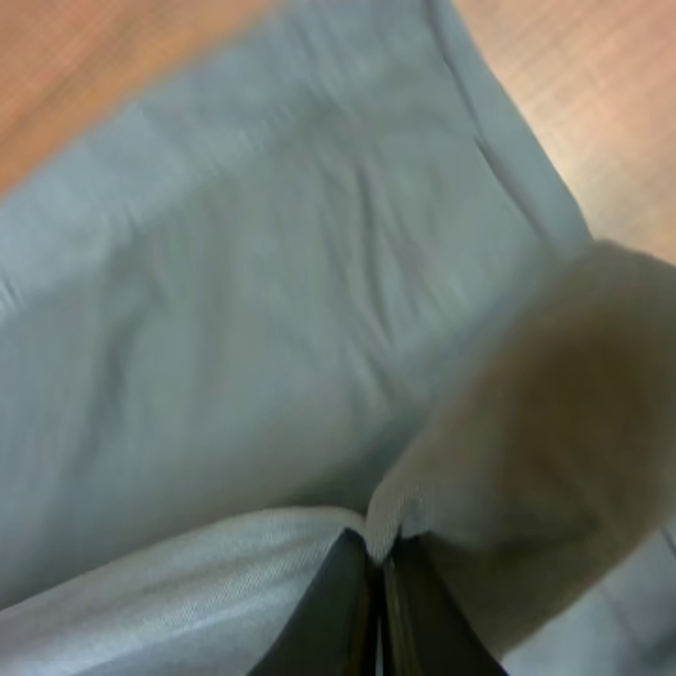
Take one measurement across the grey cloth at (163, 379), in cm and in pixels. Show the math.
Physical span ≈ 20.5 cm
Opposite edges: (34, 174), (247, 511)
Span in pixels = √((247 - 34)² + (511 - 174)²) = 399 px
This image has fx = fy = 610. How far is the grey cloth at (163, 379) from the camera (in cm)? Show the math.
Depth = focal length × physical span / span in pixels = 610 × 20.5 / 399 = 31.3 cm
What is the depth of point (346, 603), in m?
0.07
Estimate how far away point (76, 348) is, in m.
0.31
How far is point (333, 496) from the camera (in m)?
0.28
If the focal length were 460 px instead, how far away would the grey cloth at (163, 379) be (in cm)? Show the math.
Depth = focal length × physical span / span in pixels = 460 × 20.5 / 399 = 23.6 cm
